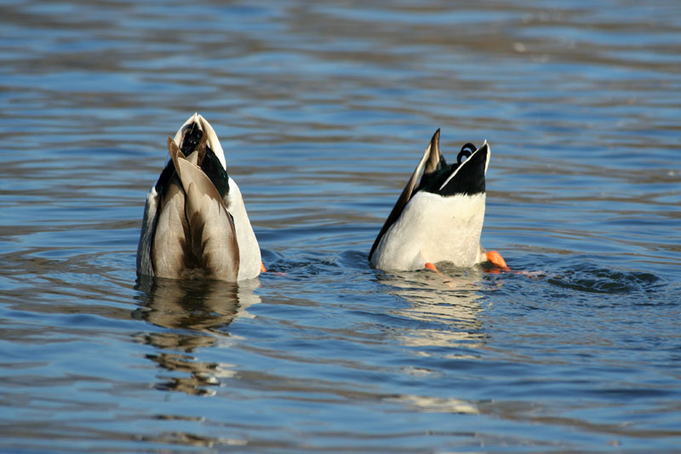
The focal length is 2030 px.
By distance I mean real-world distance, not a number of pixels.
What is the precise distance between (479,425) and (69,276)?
5927 mm

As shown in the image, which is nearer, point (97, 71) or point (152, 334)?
point (152, 334)

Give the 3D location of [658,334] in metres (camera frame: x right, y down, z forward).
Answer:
(1.82, 0.61, 11.61)

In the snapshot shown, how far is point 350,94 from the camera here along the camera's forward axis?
30.1 meters

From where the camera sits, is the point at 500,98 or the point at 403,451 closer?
the point at 403,451

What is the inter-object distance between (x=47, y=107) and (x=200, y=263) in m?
14.2

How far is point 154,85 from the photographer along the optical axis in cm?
3092

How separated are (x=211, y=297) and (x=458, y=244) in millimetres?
2359

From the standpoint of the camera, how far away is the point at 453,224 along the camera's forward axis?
583 inches

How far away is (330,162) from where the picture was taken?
23.3 metres

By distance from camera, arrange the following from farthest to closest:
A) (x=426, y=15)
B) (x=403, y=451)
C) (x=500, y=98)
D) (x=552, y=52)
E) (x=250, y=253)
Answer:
(x=426, y=15) → (x=552, y=52) → (x=500, y=98) → (x=250, y=253) → (x=403, y=451)

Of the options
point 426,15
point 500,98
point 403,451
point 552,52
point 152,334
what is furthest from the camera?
point 426,15

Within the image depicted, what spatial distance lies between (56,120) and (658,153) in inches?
313

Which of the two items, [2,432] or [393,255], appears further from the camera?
[393,255]

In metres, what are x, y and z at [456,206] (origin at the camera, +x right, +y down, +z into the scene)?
(0.83, -0.15, 14.56)

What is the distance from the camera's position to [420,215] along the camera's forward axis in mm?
14633

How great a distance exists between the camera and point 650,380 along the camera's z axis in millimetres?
10297

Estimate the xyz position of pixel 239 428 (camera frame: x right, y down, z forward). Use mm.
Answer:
(-462, 920, 9312)

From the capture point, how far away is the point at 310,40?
127 ft

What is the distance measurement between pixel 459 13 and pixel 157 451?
120ft

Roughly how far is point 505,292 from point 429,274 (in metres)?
1.10

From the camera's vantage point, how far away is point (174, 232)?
13586 mm

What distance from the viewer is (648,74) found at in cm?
3262
